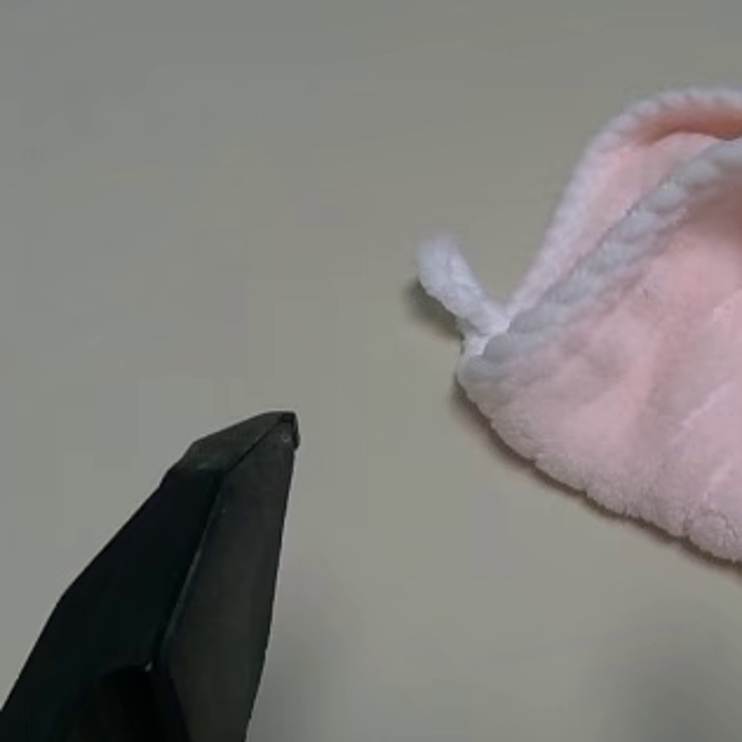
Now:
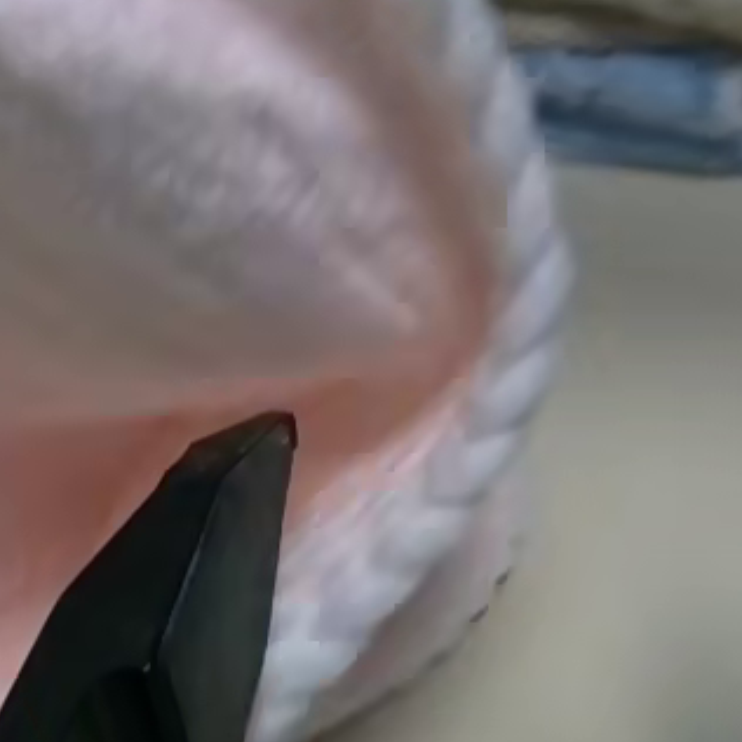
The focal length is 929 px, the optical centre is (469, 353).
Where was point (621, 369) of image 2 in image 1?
out of view
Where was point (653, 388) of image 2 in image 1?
out of view
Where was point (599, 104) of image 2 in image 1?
out of view
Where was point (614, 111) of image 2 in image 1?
out of view
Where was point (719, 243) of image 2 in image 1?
out of view
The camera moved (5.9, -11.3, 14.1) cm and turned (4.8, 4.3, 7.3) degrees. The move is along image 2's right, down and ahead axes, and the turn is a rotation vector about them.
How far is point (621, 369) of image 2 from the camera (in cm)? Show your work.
Same point in image 1: out of view, so can't triangulate
Estimated depth ≈ 26.3 cm
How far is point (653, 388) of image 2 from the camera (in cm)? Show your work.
Same point in image 1: out of view, so can't triangulate
Estimated depth ≈ 25.5 cm
